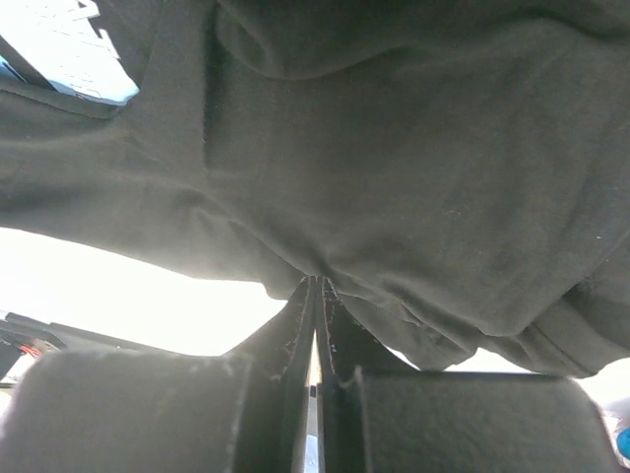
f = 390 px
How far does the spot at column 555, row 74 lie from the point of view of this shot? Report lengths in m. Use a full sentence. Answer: The camera sees the spot at column 555, row 74 at a depth of 0.095 metres.
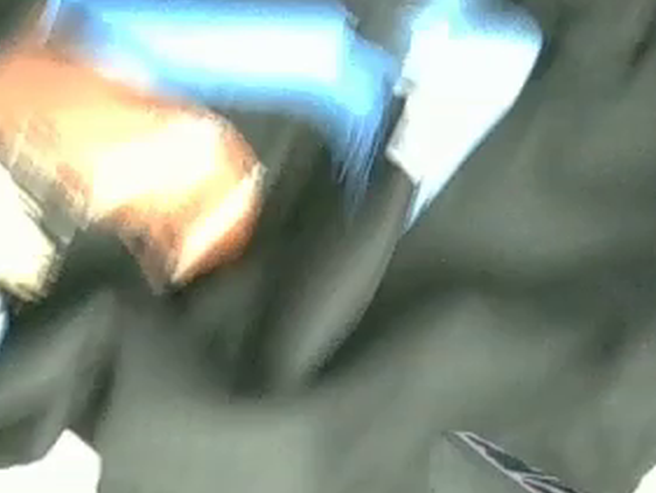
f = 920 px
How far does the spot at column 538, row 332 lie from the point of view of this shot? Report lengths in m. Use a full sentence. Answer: The camera sees the spot at column 538, row 332 at a depth of 0.286 metres.
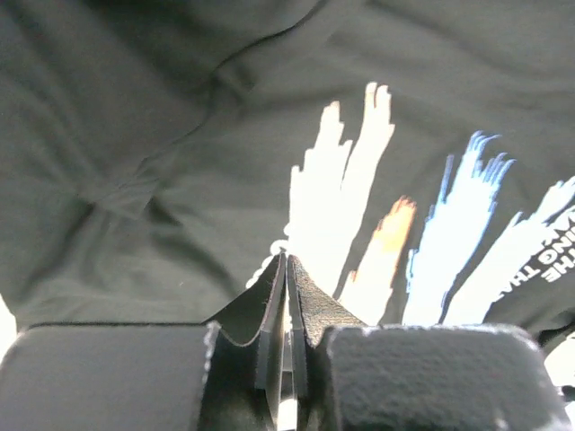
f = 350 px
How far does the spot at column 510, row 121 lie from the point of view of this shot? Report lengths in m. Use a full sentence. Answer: The camera sees the spot at column 510, row 121 at a depth of 0.165 metres.
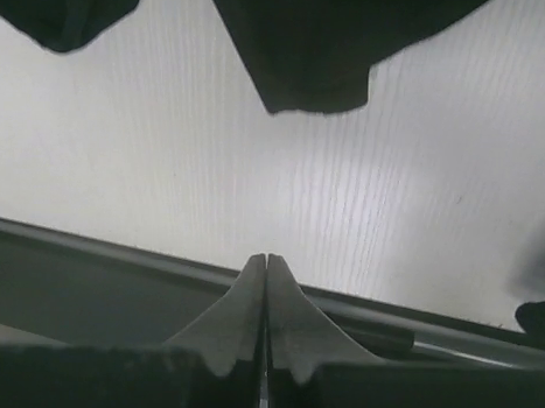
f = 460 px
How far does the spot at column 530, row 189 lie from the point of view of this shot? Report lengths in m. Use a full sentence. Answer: The camera sees the spot at column 530, row 189 at a depth of 0.217 metres.
